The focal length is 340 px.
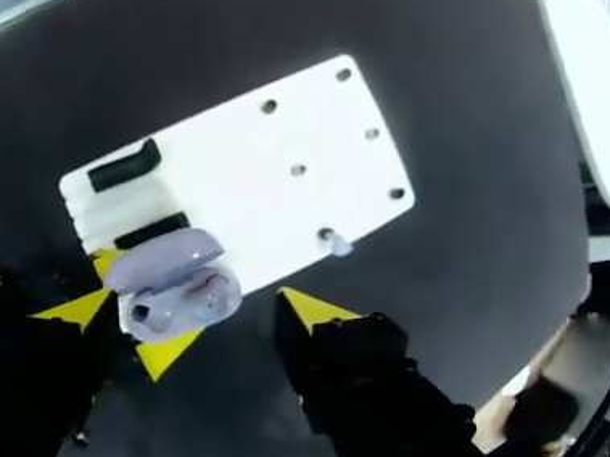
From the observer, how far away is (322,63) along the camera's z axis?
0.960ft

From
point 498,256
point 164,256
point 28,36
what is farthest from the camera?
point 498,256

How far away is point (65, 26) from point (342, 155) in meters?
0.298

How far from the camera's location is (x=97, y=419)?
0.866 ft

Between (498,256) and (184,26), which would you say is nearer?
(184,26)

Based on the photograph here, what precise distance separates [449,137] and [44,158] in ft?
1.327

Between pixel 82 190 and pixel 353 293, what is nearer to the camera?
pixel 82 190

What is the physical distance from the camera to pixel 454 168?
340 millimetres

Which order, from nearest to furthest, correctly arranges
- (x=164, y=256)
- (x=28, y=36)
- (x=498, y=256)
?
(x=164, y=256)
(x=28, y=36)
(x=498, y=256)

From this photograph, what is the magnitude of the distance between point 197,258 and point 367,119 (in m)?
0.238

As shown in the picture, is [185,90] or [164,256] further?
[185,90]

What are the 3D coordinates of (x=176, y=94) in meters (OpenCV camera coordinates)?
(-0.108, -0.116, 0.263)

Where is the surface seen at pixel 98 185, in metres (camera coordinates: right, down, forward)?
(-0.157, -0.030, 0.226)

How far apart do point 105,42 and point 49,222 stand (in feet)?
0.588

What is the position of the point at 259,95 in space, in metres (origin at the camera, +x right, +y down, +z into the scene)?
(-0.036, -0.114, 0.278)

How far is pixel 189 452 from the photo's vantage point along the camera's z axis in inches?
11.49

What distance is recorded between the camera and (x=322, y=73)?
29.2 cm

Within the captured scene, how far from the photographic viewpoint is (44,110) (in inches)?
9.03

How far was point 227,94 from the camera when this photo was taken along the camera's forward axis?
0.901ft

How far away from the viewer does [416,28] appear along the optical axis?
32.0 centimetres

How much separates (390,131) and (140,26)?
0.259 meters

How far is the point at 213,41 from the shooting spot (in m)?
0.267

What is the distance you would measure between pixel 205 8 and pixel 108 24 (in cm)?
9.6
